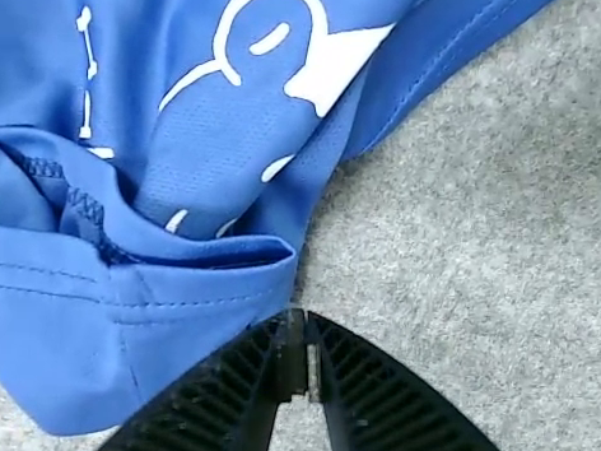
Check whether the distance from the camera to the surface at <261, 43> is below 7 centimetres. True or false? False
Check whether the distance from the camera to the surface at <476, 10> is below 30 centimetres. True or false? True
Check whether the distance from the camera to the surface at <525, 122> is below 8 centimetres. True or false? False
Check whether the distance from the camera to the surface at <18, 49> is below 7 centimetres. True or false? False
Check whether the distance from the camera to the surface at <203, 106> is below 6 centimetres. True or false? False
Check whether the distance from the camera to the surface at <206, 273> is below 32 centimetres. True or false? True
